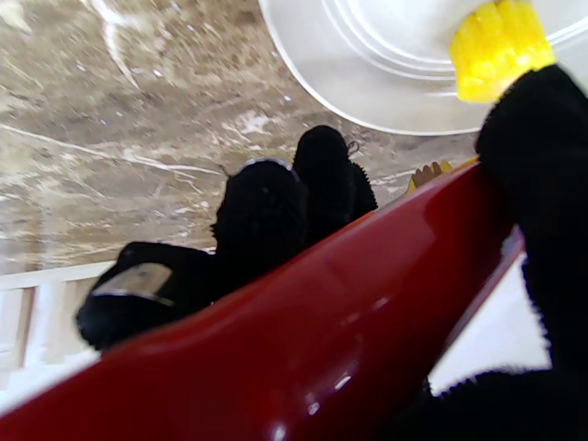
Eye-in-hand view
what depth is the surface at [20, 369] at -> 60.3 cm
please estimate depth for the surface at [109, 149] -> 26.6 cm
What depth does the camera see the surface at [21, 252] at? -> 47.0 cm
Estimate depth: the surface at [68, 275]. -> 60.8 cm
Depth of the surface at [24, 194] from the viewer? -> 31.9 cm
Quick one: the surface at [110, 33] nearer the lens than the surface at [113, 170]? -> yes
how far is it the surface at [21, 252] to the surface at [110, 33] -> 43.0 cm
